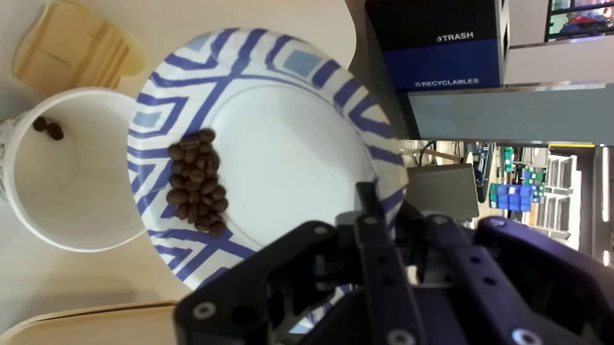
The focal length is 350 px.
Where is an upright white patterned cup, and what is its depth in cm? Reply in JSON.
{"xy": [72, 191], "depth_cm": 26.5}
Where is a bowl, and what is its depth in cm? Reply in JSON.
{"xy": [292, 158], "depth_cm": 19.8}
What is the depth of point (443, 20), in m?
2.244
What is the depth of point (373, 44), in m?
2.466
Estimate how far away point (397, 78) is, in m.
2.765
